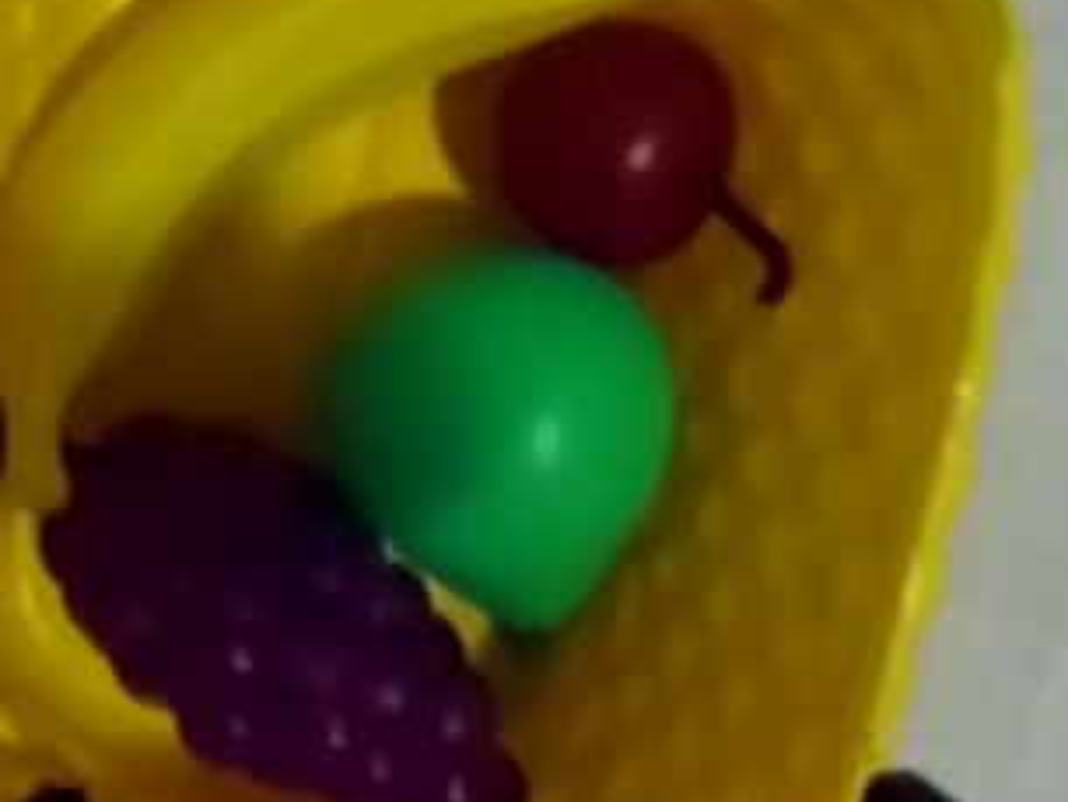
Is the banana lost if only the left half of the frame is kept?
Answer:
no
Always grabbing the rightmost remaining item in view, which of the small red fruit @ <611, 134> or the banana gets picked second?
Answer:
the banana
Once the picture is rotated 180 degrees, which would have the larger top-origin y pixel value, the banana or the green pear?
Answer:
the banana
